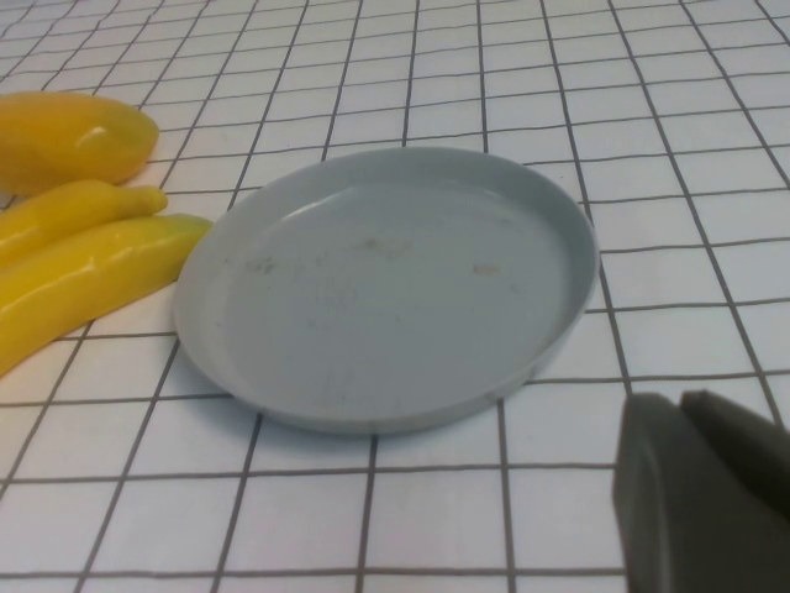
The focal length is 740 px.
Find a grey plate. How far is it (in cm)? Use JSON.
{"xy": [385, 290], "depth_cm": 33.8}
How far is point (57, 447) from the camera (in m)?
0.297
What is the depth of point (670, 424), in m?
0.103
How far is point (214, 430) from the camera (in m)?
0.294
